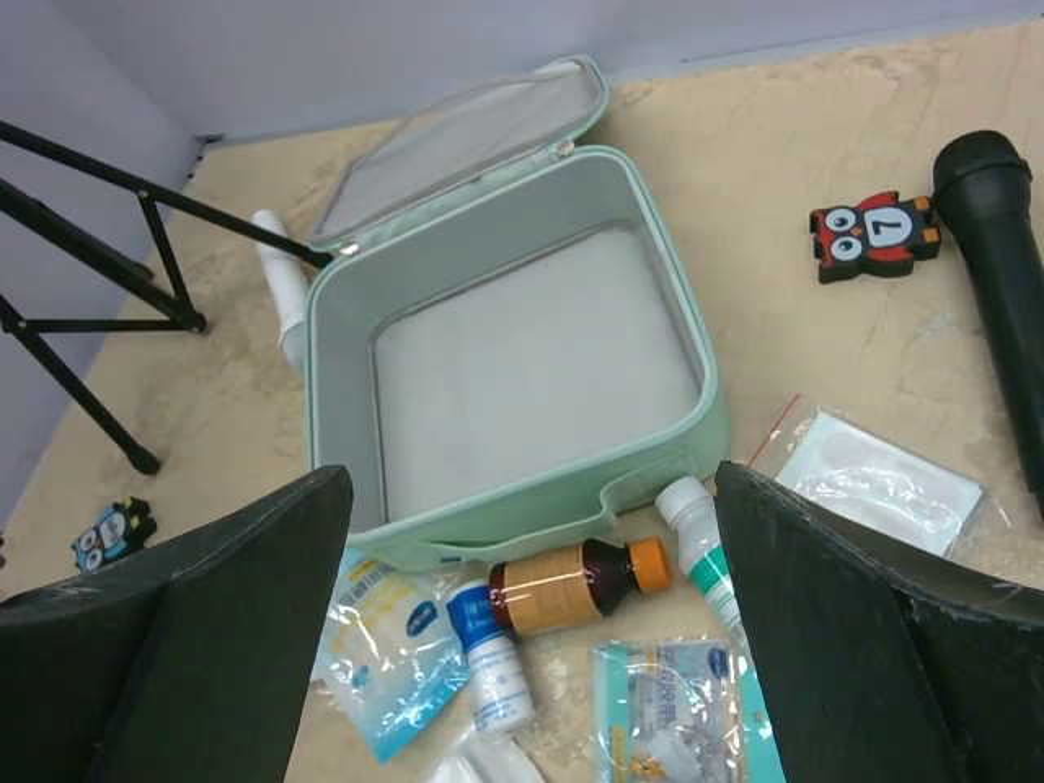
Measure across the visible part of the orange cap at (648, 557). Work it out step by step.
Actual size ≈ 2.8 cm
Edges: (643, 538), (657, 590)
Size in the image = sqrt((657 - 643)^2 + (590 - 538)^2) = 54 px
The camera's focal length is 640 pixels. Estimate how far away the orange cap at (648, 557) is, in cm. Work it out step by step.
Depth = focal length * actual size / size in the image = 640 * 2.8 / 54 = 33.2 cm
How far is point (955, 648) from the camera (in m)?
0.07
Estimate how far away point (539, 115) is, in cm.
47.9
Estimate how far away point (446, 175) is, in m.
0.45
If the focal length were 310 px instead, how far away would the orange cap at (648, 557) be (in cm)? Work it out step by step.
Depth = focal length * actual size / size in the image = 310 * 2.8 / 54 = 16.1 cm
